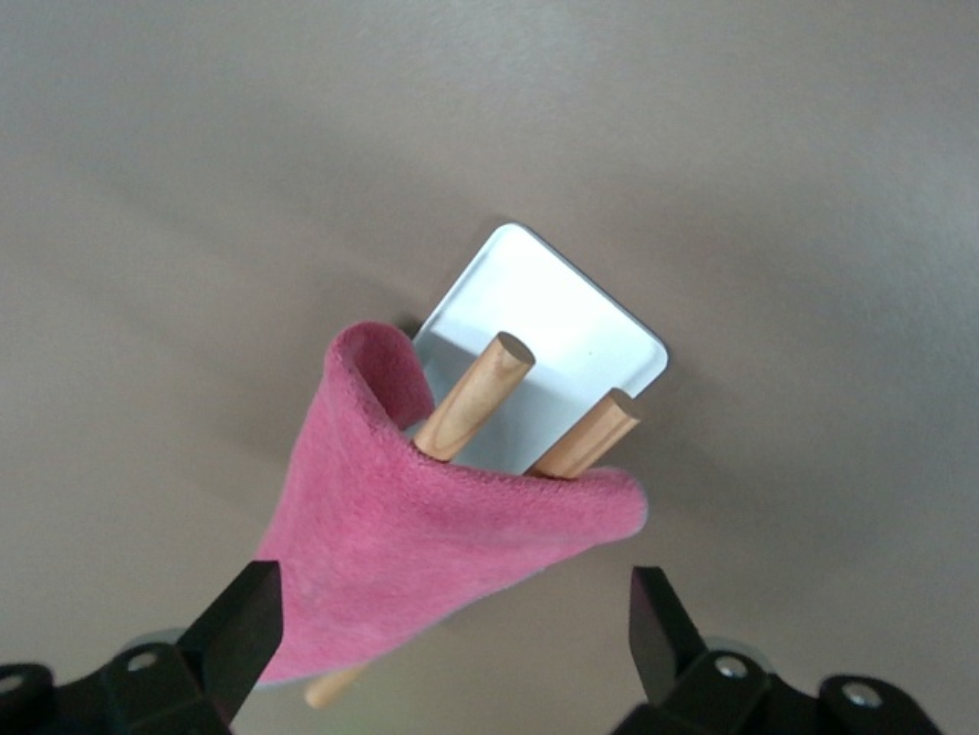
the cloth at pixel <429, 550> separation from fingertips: 53 mm.
